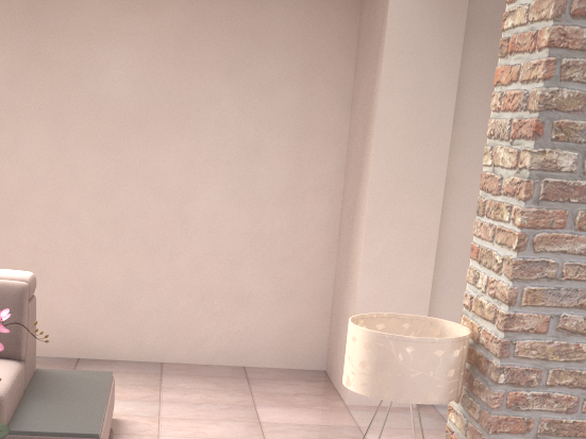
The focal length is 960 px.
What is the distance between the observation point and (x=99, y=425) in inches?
146

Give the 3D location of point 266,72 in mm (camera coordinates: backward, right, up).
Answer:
(-5721, -154, 789)

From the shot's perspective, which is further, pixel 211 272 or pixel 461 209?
pixel 211 272

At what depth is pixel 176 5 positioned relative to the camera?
5.63m

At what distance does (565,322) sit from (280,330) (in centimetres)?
312

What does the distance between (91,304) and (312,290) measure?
4.32ft

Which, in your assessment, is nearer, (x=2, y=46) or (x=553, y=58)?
(x=553, y=58)

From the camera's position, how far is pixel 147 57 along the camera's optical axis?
18.5 feet

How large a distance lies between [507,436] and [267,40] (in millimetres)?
3316

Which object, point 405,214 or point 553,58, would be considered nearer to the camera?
point 553,58

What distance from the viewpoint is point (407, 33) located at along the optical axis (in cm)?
503

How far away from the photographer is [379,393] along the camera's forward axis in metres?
2.95

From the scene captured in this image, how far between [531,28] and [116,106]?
3138mm

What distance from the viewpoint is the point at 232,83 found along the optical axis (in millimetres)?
5705

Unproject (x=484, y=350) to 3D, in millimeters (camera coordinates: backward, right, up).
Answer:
(-3047, 602, -408)

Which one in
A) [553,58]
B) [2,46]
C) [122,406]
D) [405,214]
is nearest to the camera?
[553,58]

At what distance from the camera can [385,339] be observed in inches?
115

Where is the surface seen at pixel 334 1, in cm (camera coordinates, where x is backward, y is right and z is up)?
(-573, 22, 115)

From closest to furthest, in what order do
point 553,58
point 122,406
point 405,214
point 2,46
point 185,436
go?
point 553,58
point 185,436
point 122,406
point 405,214
point 2,46

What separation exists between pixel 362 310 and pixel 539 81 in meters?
2.45

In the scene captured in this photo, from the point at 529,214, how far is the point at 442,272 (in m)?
2.42

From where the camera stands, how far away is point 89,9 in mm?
5574

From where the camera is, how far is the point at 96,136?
5.64 meters
